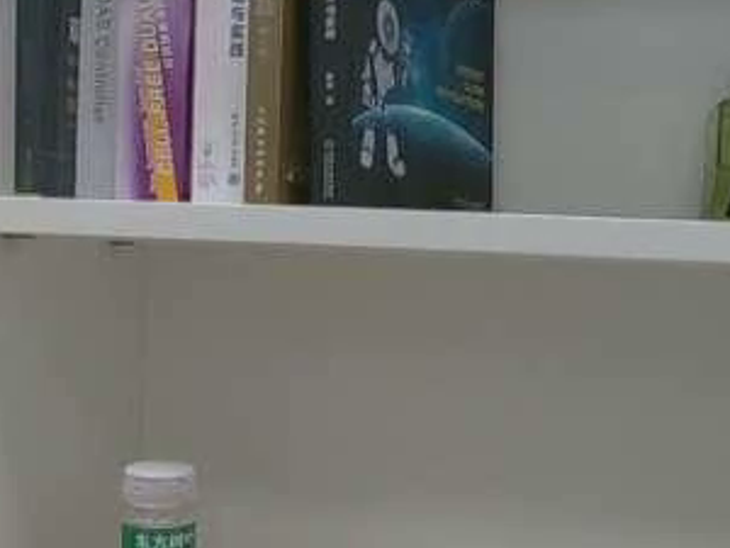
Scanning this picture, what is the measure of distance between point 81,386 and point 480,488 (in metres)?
0.287

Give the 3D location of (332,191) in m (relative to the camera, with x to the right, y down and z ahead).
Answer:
(-0.017, -0.042, 0.505)

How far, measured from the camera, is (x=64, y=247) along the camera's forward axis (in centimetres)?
56.2

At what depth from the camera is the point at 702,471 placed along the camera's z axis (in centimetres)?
65.3

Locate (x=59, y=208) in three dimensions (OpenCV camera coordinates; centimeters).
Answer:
(-15.1, -3.2, 47.8)

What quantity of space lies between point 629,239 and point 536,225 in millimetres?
102

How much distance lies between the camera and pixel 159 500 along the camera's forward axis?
1.637 feet

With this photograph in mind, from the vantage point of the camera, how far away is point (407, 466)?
2.263 ft

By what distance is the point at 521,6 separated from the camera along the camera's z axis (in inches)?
26.40

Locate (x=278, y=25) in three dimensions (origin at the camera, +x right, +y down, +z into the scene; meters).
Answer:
(-0.044, -0.126, 0.504)

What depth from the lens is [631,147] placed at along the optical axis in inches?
25.97

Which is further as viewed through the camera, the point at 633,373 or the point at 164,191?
the point at 633,373

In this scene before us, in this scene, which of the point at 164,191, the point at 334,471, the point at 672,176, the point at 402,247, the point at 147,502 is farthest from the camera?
the point at 334,471

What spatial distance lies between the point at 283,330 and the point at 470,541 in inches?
8.12

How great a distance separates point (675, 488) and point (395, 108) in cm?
33.0

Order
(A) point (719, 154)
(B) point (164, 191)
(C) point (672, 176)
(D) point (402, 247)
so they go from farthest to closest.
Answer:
1. (C) point (672, 176)
2. (A) point (719, 154)
3. (B) point (164, 191)
4. (D) point (402, 247)

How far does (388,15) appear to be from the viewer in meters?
0.546

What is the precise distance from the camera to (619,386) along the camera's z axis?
66.4 centimetres

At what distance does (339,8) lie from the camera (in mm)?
508

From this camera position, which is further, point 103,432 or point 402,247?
point 103,432

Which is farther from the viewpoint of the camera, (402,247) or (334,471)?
(334,471)

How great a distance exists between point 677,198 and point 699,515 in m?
0.218

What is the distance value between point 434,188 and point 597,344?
17.3cm
